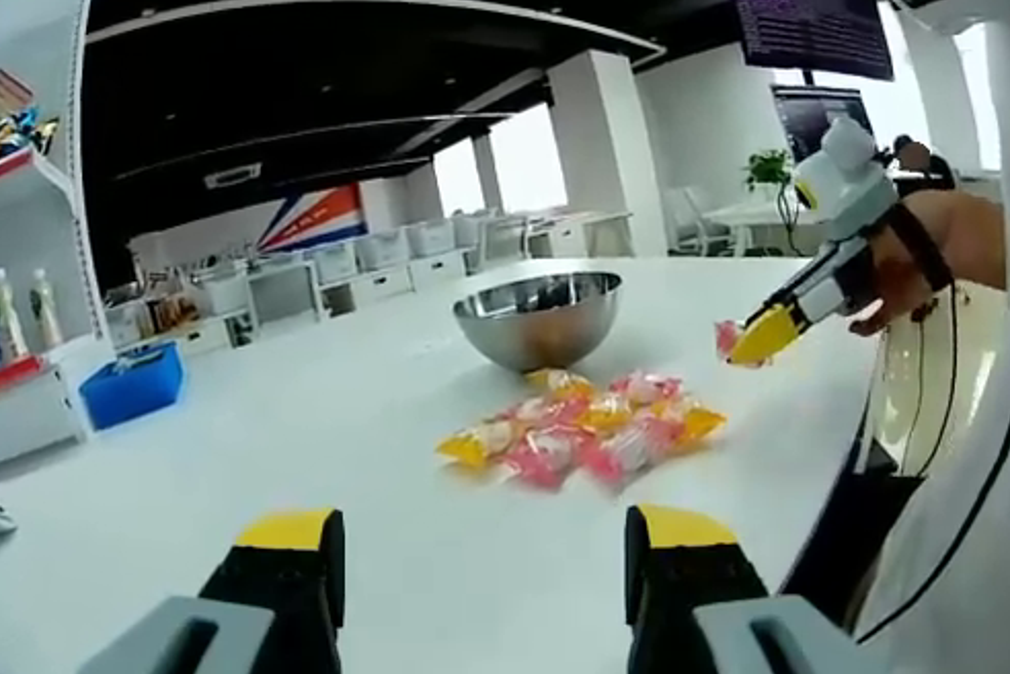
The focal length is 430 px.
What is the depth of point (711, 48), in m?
3.880
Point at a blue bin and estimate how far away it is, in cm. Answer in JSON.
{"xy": [140, 385], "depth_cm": 59.0}
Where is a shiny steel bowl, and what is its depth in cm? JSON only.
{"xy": [551, 319], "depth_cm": 41.1}
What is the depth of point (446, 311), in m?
0.968
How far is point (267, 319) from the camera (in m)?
2.279
